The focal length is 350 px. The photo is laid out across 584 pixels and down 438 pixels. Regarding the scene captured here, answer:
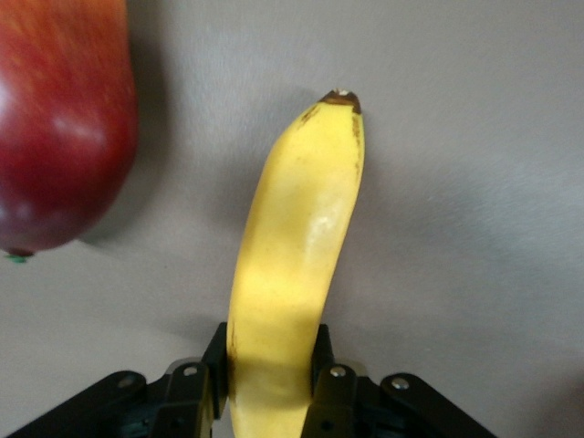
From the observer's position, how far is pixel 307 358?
13.0 centimetres

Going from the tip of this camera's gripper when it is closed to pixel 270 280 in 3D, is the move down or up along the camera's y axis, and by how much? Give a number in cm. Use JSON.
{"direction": "up", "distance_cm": 4.2}

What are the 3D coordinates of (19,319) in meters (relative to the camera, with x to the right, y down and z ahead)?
(-0.136, 0.048, 0.174)

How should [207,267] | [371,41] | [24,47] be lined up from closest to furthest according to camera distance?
[24,47] → [371,41] → [207,267]

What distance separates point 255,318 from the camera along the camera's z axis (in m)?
0.127

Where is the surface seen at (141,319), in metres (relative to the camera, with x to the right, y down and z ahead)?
(-0.075, 0.047, 0.172)

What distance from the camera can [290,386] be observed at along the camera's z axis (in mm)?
130

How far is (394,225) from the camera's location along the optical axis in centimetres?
15.9

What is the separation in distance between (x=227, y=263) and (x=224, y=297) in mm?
17

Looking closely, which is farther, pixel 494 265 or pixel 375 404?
pixel 494 265

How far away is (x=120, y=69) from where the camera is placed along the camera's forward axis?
0.114m

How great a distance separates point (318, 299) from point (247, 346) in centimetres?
3.1

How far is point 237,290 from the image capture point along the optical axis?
12.9 cm

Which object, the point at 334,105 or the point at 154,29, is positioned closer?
the point at 334,105

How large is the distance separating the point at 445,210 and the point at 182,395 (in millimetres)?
126

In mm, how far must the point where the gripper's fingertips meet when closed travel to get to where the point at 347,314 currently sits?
40

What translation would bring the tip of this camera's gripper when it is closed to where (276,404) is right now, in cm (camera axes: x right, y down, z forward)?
(0.4, 0.6, -3.3)

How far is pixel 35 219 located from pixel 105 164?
2.8 centimetres

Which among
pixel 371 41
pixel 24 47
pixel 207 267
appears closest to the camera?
pixel 24 47

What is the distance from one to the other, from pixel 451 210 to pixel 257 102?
97 mm

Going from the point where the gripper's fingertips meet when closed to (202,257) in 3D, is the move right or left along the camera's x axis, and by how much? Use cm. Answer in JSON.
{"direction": "left", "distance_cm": 3.3}

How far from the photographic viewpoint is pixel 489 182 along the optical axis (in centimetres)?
15.3

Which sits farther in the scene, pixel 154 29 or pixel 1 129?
pixel 154 29

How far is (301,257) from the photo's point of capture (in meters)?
0.122

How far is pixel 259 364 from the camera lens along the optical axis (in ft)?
0.424

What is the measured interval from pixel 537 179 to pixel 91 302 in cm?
21.3

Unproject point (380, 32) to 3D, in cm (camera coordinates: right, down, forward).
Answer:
(3.4, -7.7, 14.2)
